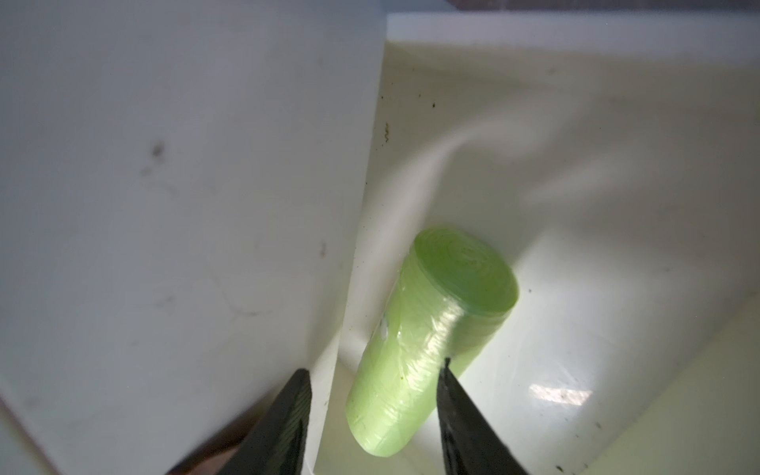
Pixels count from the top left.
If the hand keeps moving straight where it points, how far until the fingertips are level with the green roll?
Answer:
15 millimeters.
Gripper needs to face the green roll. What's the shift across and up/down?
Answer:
19 millimeters to the right / 14 millimeters up.
